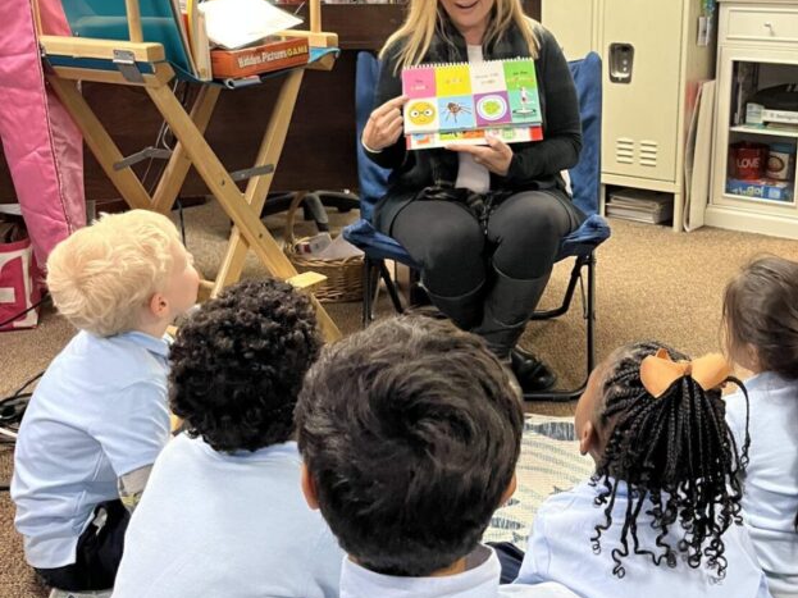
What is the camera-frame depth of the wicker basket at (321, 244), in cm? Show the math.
Opposite edges: (322, 191), (322, 303)
Real size across the line of sight ~ 35.0 cm
Size in pixels = 303 - 191 = 112 px
Focal length ~ 1030 px
Distance = focal length * real size / size in pixels = 1030 * 35.0 / 112 = 321.9 cm
